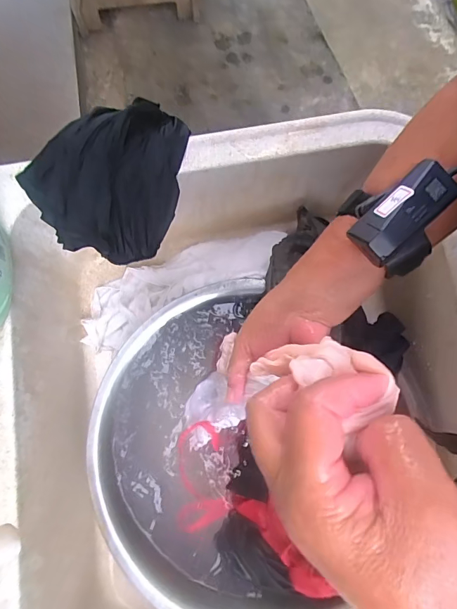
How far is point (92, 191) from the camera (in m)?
0.399
